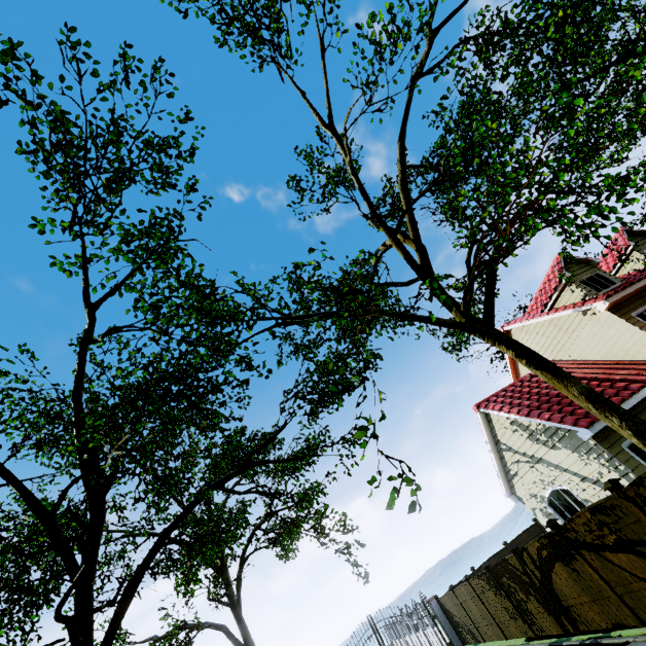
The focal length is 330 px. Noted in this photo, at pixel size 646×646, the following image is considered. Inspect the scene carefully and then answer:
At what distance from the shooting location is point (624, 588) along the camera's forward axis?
7.46 meters

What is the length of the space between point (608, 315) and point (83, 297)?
1762 centimetres

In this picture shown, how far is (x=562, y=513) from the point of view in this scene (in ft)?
42.3

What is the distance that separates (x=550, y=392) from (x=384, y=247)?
9.29 meters

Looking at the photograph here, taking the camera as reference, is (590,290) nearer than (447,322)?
No

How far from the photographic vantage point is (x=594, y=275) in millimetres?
15193

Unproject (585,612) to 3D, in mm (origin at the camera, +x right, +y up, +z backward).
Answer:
(7088, -7809, -8850)

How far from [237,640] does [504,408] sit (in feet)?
52.7

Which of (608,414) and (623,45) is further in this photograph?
(623,45)

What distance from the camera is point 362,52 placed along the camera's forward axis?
368 inches

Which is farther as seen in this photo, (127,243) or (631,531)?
(631,531)

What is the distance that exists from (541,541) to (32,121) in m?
14.2

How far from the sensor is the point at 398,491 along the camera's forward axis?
4227 mm

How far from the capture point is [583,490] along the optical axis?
1156 centimetres

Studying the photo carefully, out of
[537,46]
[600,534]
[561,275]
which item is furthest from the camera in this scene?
[561,275]

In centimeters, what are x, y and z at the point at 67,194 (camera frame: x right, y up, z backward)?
(-384, 192, -495)

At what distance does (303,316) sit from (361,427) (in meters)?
5.24

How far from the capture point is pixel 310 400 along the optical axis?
21.4 feet

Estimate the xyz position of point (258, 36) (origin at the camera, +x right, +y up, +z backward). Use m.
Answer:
(-1.95, 8.70, -10.01)

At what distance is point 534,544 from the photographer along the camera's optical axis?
976cm

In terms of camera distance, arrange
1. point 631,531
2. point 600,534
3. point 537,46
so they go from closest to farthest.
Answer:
point 631,531 < point 600,534 < point 537,46

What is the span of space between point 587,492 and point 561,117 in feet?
40.1

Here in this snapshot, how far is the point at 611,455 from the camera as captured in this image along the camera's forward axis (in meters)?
10.2
